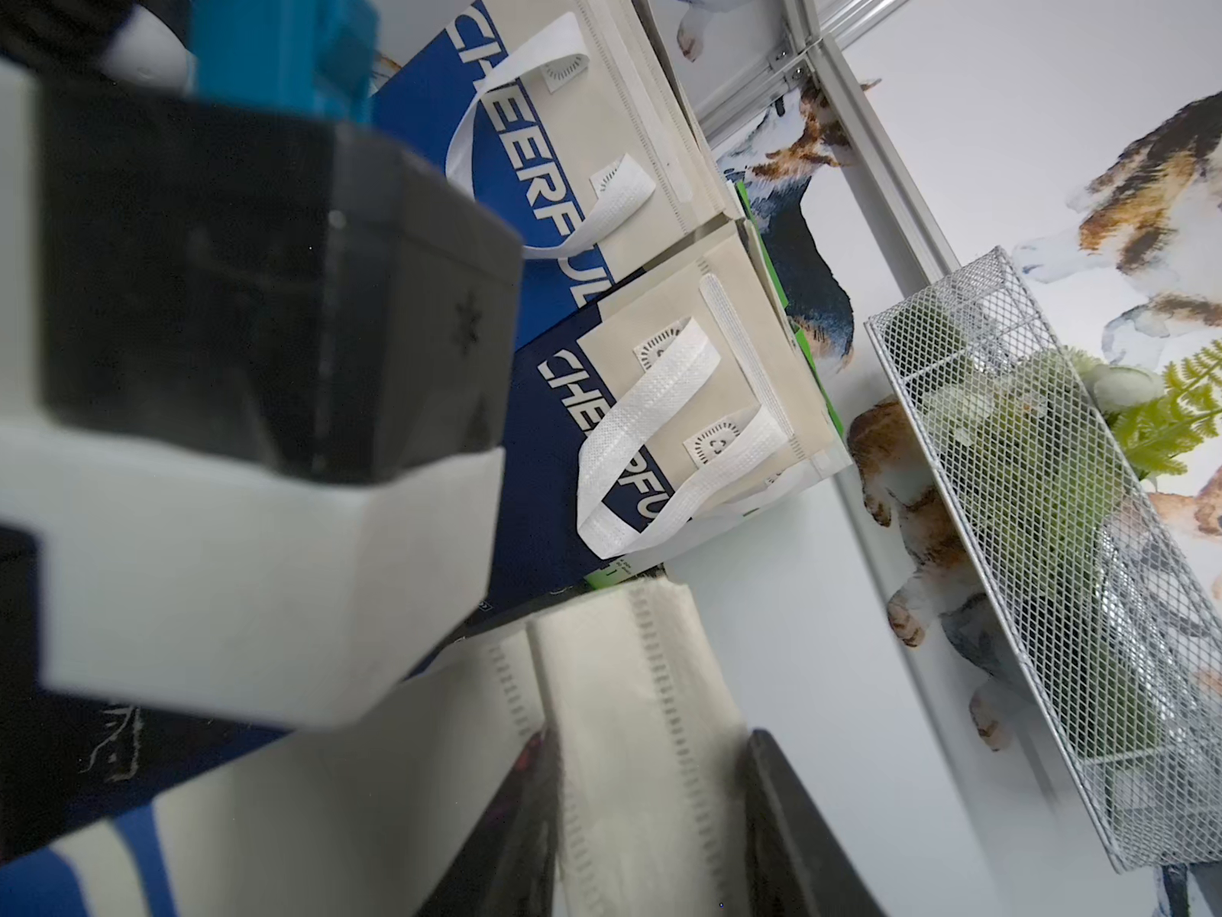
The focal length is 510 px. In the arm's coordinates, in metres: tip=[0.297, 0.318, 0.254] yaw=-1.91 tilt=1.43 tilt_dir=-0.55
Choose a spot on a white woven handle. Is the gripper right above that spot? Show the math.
White woven handle: at (661, 393)
Spot straight below the gripper: (656, 757)
Gap right in the image ≈ 0.029 m
Gap up in the image ≈ 0.166 m
Image right, in the arm's axes = (cos(yaw), sin(yaw)) = (cos(-1.91), sin(-1.91)) = (-0.333, -0.943)
Image up, in the arm's axes = (-sin(yaw), cos(yaw)) = (0.943, -0.333)
Move = gap right × image right + gap up × image up = 0.029 × (-0.333, -0.943) + 0.166 × (0.943, -0.333) = (0.147, -0.083) m
New position = tip + move = (0.297, 0.318) + (0.147, -0.083) = (0.444, 0.235) m
Length of the move = √(0.147² + (-0.083)²) = 0.169 m
Lined up (within 0.02 m)? 0.169 ≥ 0.02, so no
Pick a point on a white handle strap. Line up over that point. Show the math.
White handle strap: at (554, 46)
Spot straight below the gripper: (656, 757)
Gap right in the image ≈ -0.099 m
Gap up in the image ≈ 0.347 m
Image right, in the arm's axes = (cos(yaw), sin(yaw)) = (cos(-1.91), sin(-1.91)) = (-0.333, -0.943)
Image up, in the arm's axes = (-sin(yaw), cos(yaw)) = (0.943, -0.333)
Move = gap right × image right + gap up × image up = -0.099 × (-0.333, -0.943) + 0.347 × (0.943, -0.333) = (0.360, -0.022) m
New position = tip + move = (0.297, 0.318) + (0.360, -0.022) = (0.657, 0.296) m
Length of the move = √(0.360² + (-0.022)²) = 0.361 m
Lined up before the move (within 0.02 m)? 0.361 ≥ 0.02, so no
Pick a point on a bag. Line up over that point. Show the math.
Bag: at (534, 100)
Spot straight below the gripper: (656, 757)
Gap right in the image ≈ -0.086 m
Gap up in the image ≈ 0.355 m
Image right, in the arm's axes = (cos(yaw), sin(yaw)) = (cos(-1.91), sin(-1.91)) = (-0.333, -0.943)
Image up, in the arm's axes = (-sin(yaw), cos(yaw)) = (0.943, -0.333)
Move = gap right × image right + gap up × image up = -0.086 × (-0.333, -0.943) + 0.355 × (0.943, -0.333) = (0.363, -0.037) m
New position = tip + move = (0.297, 0.318) + (0.363, -0.037) = (0.660, 0.281) m
Length of the move = √(0.363² + (-0.037)²) = 0.365 m
Lined up before the move (within 0.02 m)? 0.365 ≥ 0.02, so no
